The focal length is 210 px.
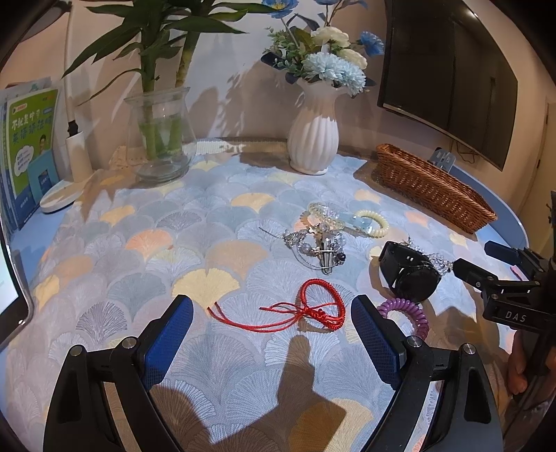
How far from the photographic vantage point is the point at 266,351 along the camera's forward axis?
137 mm

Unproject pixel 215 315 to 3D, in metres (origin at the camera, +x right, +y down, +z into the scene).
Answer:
(-0.045, 0.061, 0.155)

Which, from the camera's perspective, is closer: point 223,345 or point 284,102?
point 223,345

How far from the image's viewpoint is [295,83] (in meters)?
0.373

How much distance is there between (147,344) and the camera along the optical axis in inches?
2.61

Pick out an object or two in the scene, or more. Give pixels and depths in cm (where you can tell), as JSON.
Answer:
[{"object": "glass vase", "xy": [161, 136]}, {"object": "fan-patterned tablecloth", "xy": [146, 240], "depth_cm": 21.0}]

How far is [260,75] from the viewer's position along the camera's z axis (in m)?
0.349

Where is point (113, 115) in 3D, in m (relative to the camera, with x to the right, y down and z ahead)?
(-0.340, -0.259, 0.305)

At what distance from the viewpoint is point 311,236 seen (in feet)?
0.787

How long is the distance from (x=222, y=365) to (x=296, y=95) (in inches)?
19.12

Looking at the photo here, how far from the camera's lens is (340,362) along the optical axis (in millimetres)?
132

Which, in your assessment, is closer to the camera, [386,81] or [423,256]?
[423,256]

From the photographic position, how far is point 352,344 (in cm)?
14.4

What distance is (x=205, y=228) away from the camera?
0.770ft

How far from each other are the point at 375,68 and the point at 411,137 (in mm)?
253

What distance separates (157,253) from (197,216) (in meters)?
0.074

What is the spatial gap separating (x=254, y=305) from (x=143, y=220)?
18.1cm
